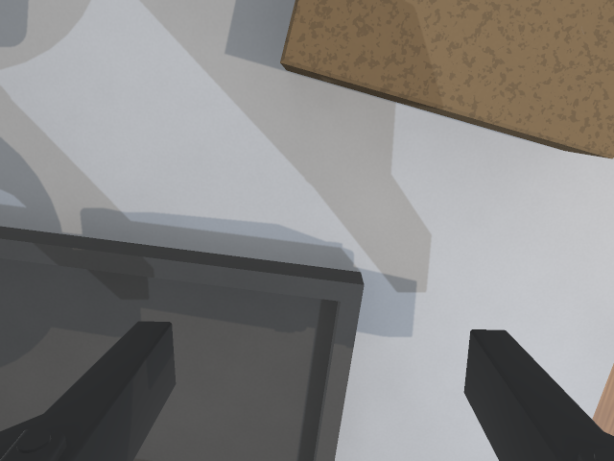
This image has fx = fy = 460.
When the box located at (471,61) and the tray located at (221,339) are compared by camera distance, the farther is the tray.
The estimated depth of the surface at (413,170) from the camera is 0.130 meters.
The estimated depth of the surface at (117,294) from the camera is 0.138 meters.
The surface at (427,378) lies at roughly 0.146 meters from the camera.
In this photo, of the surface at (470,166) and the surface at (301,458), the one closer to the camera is the surface at (470,166).
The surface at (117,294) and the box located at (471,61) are 0.116 meters apart.
